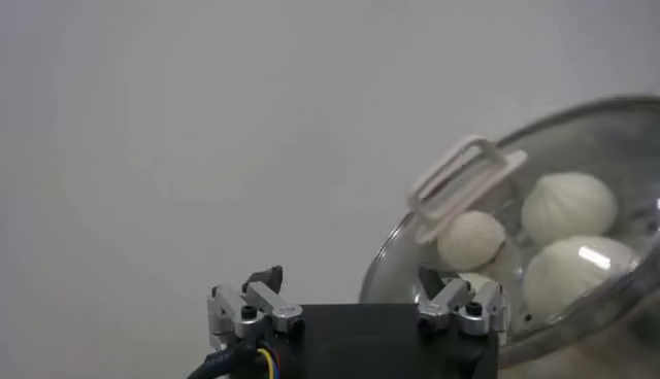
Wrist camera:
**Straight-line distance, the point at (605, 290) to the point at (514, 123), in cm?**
50.3 centimeters.

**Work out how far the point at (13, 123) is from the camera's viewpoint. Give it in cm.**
52.5 centimeters.

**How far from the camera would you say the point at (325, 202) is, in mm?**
589 millimeters.

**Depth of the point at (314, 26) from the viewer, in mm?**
569 millimeters.

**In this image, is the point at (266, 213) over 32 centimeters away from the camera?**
Yes.

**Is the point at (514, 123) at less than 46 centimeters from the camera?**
No.

